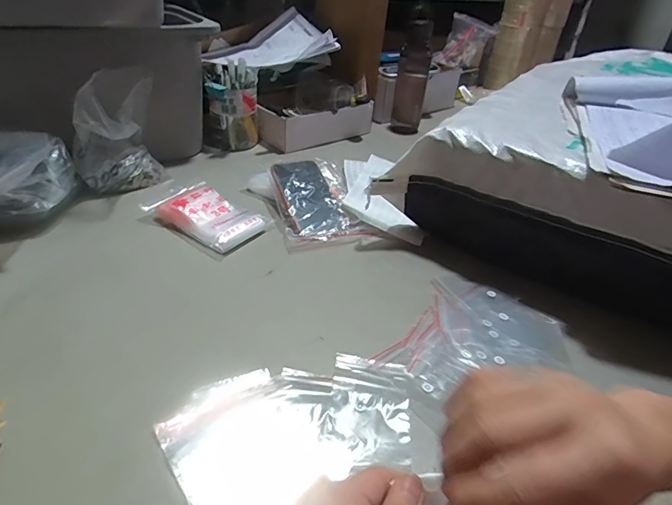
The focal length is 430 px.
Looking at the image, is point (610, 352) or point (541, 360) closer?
point (541, 360)

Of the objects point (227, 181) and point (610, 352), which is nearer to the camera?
point (610, 352)

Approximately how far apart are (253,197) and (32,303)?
1.049ft

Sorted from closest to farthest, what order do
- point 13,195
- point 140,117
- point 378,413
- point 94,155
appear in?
1. point 378,413
2. point 13,195
3. point 94,155
4. point 140,117

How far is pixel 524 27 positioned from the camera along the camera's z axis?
1175 millimetres

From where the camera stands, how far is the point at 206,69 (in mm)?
776

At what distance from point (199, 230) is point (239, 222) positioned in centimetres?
5.1

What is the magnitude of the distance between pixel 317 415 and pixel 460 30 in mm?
1171

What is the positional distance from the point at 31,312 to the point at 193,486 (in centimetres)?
28.0

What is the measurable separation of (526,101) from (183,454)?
0.63m

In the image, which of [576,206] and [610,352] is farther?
[610,352]

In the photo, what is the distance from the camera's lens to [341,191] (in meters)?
0.66

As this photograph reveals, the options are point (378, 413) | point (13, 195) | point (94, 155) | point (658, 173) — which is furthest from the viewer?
point (94, 155)

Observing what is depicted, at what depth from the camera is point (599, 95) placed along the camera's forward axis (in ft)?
1.97

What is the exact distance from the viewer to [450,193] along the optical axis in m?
0.55

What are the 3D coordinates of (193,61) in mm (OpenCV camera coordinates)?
(-238, -319, 695)

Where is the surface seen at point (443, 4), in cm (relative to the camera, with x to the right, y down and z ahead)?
(29.0, -67.2, 113.0)

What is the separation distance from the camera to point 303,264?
0.53 m

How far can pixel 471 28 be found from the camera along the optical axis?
1.18 metres

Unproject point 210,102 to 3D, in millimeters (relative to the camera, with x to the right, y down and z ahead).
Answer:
(-229, -276, 766)

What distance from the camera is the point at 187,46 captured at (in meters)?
0.66

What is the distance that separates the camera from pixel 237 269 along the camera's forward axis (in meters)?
0.52

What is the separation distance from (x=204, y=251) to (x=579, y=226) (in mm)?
438
